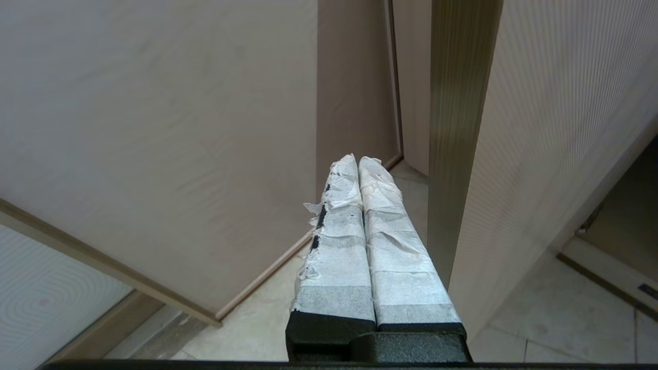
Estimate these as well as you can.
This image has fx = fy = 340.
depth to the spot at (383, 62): 72 centimeters
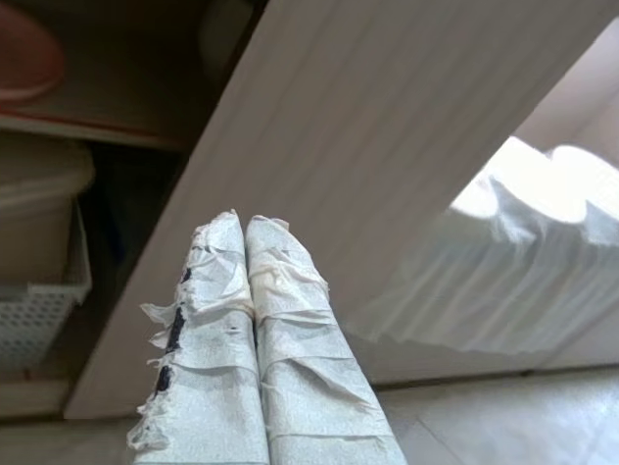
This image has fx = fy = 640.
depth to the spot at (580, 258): 129 centimeters
